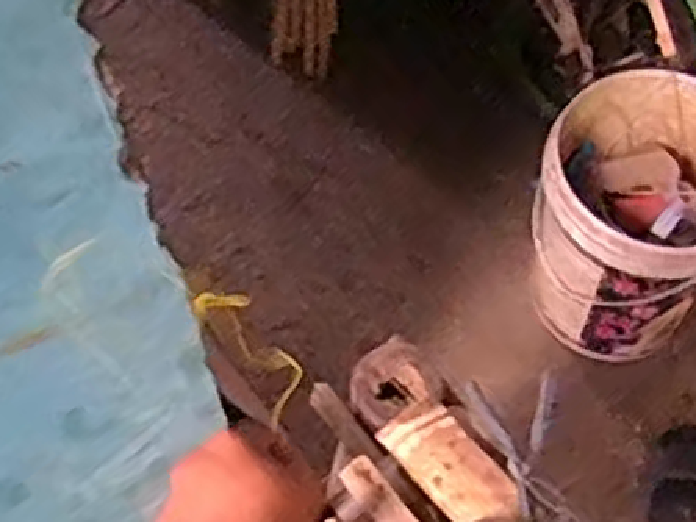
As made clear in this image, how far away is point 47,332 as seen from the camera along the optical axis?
0.667m

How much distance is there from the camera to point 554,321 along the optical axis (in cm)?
161.8

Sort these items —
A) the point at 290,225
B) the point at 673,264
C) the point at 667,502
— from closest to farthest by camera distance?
the point at 673,264 < the point at 667,502 < the point at 290,225

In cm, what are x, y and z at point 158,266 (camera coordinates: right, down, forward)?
(-12.5, 0.4, 69.9)

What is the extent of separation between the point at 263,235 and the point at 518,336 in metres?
0.463

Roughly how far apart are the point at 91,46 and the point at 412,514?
29.3 centimetres

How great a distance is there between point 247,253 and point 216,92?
0.291m

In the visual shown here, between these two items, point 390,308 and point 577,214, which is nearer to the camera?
point 577,214

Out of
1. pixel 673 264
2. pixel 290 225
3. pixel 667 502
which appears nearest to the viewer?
pixel 673 264

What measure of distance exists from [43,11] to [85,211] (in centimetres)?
14.5

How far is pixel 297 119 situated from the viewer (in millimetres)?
1758

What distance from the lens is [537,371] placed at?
157.9cm

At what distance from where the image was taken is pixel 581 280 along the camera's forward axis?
1.462 m

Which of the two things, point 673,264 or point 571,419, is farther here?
point 571,419

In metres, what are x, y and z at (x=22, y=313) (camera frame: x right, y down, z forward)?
(-0.194, 0.032, 0.638)

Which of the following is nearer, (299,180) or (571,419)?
(571,419)

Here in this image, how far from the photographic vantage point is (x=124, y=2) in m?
1.962

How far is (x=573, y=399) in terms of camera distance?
156.4cm

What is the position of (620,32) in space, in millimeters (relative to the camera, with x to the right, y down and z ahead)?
(450, -379, 1680)

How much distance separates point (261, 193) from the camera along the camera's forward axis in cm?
175.9

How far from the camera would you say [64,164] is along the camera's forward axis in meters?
0.578

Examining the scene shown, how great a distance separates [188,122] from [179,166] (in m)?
0.078

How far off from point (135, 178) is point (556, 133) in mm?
954
